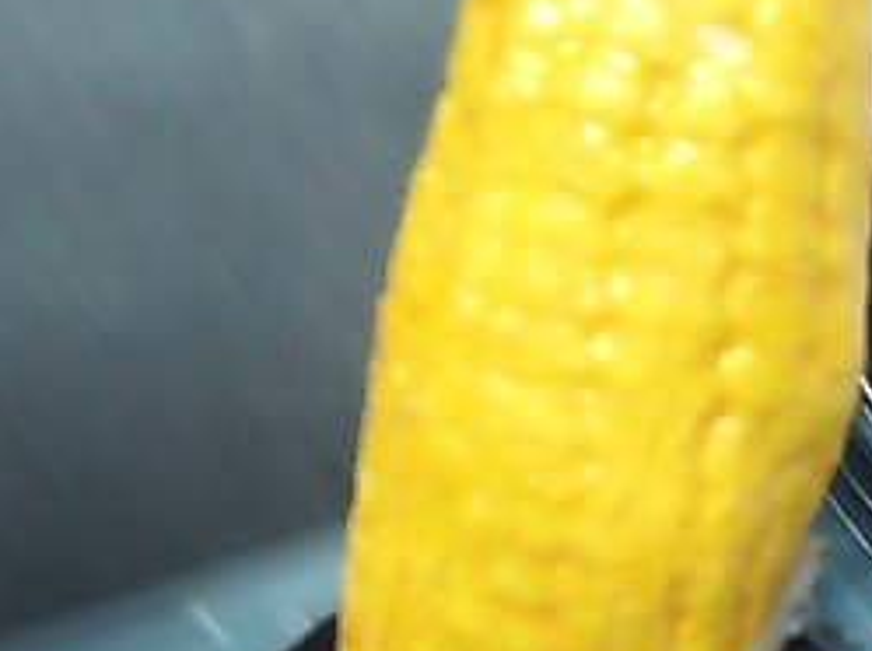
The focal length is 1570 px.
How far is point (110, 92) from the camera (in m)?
0.47
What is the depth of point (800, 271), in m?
0.10
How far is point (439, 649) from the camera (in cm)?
10.5
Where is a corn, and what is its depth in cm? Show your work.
Location: (618, 470)
Opposite edges: (363, 445), (821, 505)
Span in pixels = √((821 − 363)² + (505 − 445)²) = 462 px
Actual span ≈ 3.2 cm
Distance = focal length × actual span ÷ span in pixels = 1570 × 3.2 ÷ 462 = 10.9 cm
